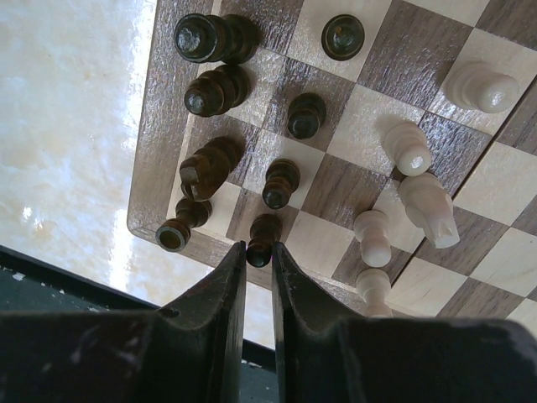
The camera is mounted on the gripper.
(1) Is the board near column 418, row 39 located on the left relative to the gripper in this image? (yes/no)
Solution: no
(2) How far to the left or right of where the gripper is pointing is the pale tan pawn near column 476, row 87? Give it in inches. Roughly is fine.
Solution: 3in to the right
